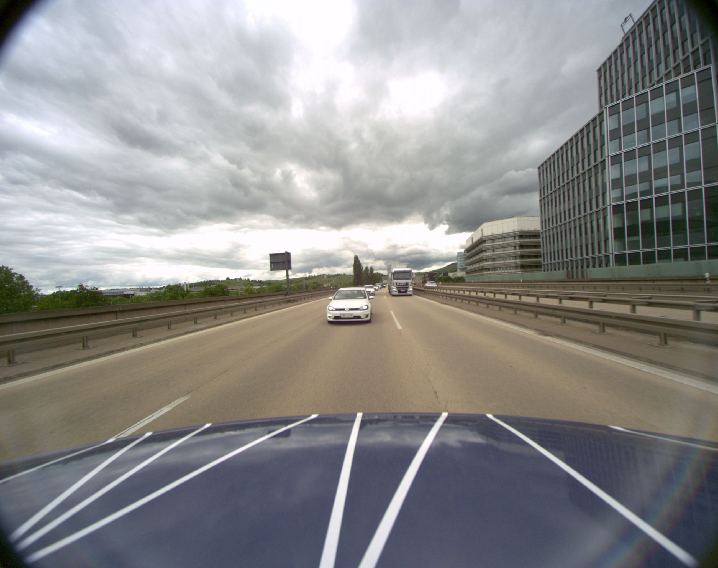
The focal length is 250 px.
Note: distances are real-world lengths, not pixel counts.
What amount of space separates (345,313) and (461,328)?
4.23 meters

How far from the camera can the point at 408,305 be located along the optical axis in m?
18.7

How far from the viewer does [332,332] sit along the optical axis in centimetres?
896

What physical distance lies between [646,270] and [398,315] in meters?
21.6

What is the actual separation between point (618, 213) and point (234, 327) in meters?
61.2

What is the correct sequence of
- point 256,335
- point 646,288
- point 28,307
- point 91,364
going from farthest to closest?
point 28,307, point 646,288, point 256,335, point 91,364

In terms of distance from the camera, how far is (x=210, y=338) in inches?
338

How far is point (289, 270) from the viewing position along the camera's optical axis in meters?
23.6

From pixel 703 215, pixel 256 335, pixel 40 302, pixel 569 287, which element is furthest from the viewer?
pixel 40 302

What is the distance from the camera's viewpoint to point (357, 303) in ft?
37.6

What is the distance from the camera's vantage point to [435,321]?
36.2ft

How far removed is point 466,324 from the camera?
9751 mm

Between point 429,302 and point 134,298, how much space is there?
3820 inches

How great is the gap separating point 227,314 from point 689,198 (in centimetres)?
6304

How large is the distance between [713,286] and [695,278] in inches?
88.8

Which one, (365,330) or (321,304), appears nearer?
(365,330)

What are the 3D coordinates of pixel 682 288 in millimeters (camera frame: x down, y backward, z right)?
(138, -16419, 21011)

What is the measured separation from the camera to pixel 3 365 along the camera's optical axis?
204 inches

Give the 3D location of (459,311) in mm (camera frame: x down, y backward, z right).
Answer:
(1358, -13813, 5441)

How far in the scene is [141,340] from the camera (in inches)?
319

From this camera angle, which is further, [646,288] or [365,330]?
[646,288]

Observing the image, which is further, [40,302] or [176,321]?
[40,302]

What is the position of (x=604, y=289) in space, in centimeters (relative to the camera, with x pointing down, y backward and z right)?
(27, -2347, 2276)
